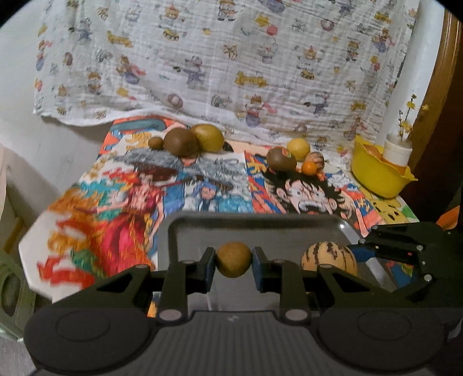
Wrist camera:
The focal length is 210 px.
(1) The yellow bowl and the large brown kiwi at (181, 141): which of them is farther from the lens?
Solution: The yellow bowl.
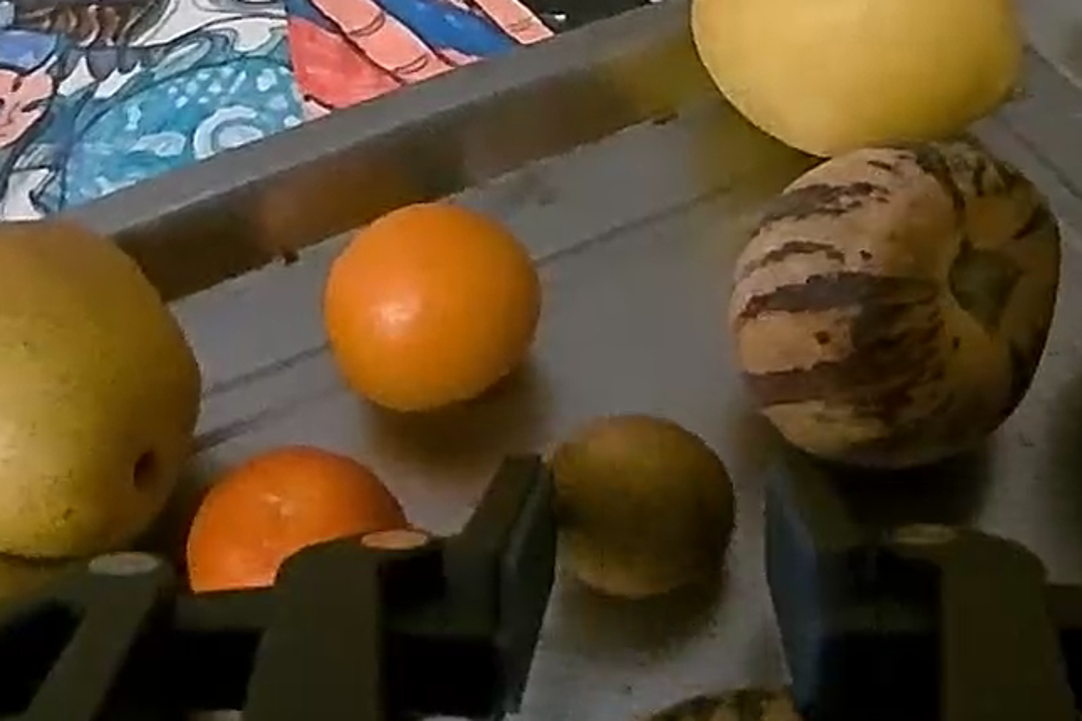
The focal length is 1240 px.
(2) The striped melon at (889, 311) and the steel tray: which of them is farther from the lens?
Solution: The steel tray.
